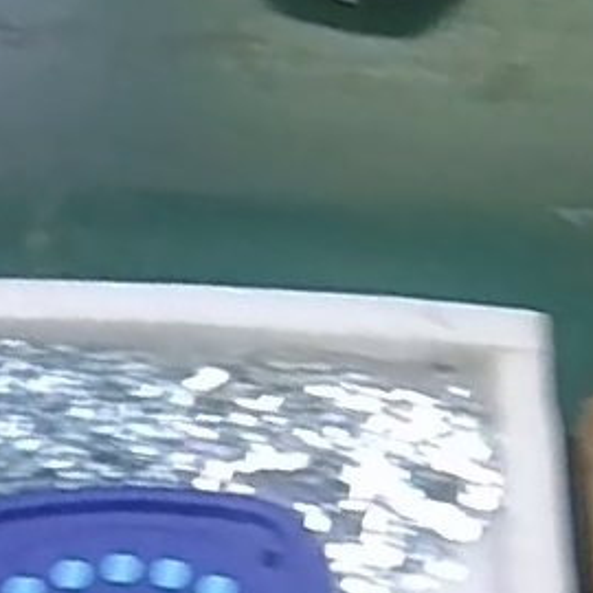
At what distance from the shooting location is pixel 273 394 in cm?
53.3

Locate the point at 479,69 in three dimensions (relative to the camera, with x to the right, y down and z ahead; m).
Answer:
(0.099, -0.123, 0.665)

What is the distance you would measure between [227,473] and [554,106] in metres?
0.272

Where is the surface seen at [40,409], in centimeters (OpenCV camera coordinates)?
(-10.9, 4.8, 52.8)

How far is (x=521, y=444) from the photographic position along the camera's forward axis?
1.687 feet

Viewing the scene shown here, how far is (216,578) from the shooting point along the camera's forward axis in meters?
0.465

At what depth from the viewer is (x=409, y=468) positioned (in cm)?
51.8

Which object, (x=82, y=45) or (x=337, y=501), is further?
(x=82, y=45)

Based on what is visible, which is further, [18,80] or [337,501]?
[18,80]

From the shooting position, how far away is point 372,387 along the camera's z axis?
0.535 metres

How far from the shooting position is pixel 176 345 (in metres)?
0.545

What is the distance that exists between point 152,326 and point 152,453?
56mm

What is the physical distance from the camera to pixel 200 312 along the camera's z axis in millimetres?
543

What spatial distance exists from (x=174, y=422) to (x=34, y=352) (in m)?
0.069

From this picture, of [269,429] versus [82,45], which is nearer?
[269,429]

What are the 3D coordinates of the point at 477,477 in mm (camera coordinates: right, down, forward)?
(75, 75, 516)

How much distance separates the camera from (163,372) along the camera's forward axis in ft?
1.785

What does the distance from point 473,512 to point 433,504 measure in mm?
17

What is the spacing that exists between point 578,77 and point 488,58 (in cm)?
4.9

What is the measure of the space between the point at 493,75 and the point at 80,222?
0.768 ft

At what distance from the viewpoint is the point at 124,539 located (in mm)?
472
